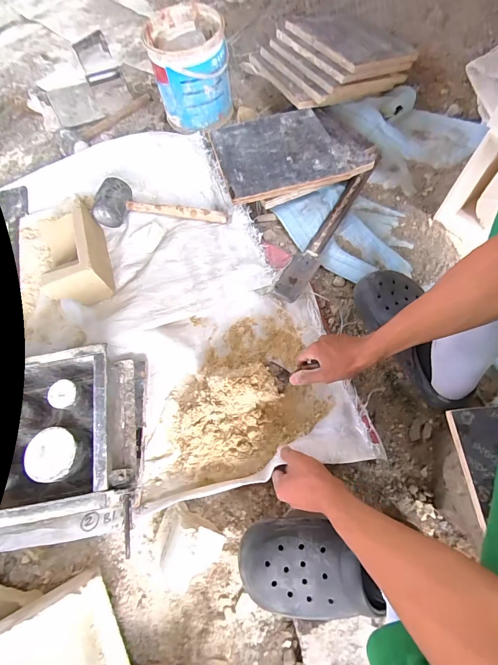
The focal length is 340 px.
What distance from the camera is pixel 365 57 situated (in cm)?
81.2

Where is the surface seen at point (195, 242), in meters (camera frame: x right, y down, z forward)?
(-0.115, -0.193, 0.730)

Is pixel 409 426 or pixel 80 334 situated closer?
pixel 409 426

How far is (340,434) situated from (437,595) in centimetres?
30.1

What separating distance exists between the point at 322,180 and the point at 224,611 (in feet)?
2.460

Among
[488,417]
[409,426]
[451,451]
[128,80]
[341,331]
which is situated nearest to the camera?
[488,417]

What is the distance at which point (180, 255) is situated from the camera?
0.721 m

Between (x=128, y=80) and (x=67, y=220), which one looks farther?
(x=128, y=80)

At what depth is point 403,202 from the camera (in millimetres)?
737

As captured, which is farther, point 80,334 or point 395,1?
point 395,1

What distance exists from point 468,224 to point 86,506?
0.818 meters

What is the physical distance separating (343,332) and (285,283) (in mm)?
147

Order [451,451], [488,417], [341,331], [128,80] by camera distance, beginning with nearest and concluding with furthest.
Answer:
[488,417] < [451,451] < [341,331] < [128,80]

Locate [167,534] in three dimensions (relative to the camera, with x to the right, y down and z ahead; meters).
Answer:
(-0.123, 0.302, 0.510)

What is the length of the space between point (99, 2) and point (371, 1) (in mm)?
827

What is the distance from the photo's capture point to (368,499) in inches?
21.40

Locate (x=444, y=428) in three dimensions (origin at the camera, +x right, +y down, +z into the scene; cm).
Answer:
(32.8, 16.1, 56.9)

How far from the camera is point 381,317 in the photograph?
0.591 meters

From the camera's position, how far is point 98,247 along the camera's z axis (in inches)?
27.38

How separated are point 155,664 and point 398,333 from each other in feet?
1.886

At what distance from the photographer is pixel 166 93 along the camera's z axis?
2.516 feet

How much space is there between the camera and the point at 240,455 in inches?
21.80

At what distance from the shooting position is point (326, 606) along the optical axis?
0.427 meters
